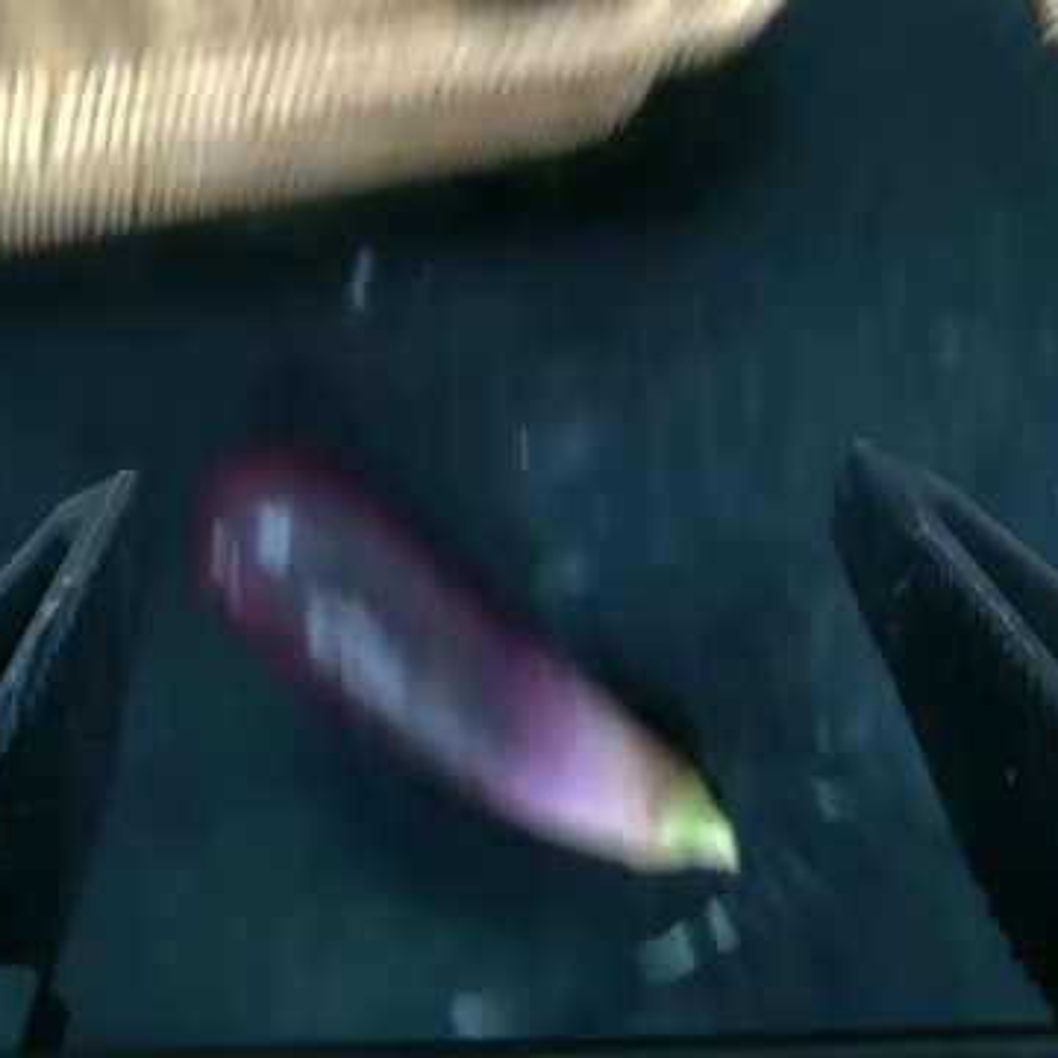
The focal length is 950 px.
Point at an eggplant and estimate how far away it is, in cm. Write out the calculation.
Location: (321, 577)
Endpoints: (410, 756), (510, 625)
Apparent span = sqrt((510 - 410)**2 + (756 - 625)**2) = 165 px
Actual span ~ 3.7 cm
Depth = focal length * actual span / apparent span = 950 * 3.7 / 165 = 21.3 cm
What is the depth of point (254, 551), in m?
0.199
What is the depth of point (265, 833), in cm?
24.3
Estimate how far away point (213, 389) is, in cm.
22.7
